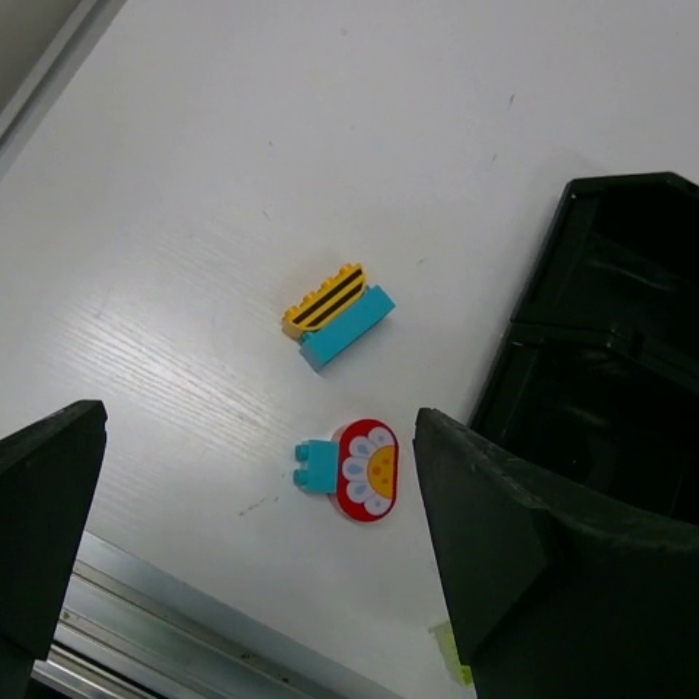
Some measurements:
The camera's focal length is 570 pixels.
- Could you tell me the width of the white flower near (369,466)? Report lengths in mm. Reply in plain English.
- In reality, the white flower near (369,466) is 32 mm wide.
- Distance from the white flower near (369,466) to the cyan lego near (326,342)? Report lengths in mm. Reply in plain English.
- Measured in 3D, the distance from the cyan lego near (326,342) to the white flower near (369,466) is 82 mm.
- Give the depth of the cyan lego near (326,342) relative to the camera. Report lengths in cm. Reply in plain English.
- Seen from the camera, the cyan lego near (326,342) lies at a depth of 36.8 cm.
